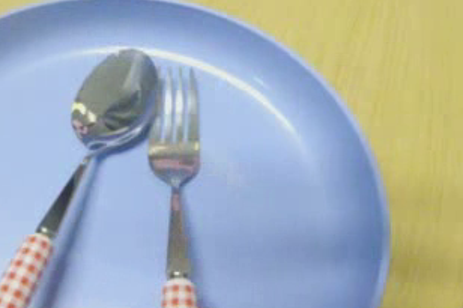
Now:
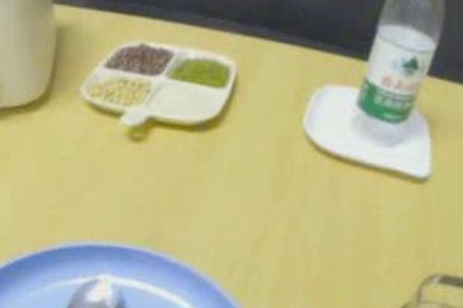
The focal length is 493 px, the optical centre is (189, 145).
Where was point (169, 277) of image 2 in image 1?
[233, 52]
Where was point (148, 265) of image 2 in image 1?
[204, 33]
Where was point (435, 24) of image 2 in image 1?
out of view
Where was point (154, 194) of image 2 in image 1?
out of view
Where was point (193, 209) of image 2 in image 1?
out of view
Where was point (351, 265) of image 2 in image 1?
out of view
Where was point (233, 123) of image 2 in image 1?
out of view
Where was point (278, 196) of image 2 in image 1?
out of view
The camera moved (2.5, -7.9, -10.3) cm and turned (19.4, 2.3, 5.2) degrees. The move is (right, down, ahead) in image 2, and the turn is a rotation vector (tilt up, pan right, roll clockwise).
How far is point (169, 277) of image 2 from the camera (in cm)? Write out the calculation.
Match in image 1: (233, 52)
Lens distortion: too large to triangulate
Depth by eye ≈ 33.5 cm
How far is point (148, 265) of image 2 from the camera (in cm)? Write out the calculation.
Match in image 1: (204, 33)
Lens distortion: too large to triangulate
Depth by eye ≈ 33.9 cm
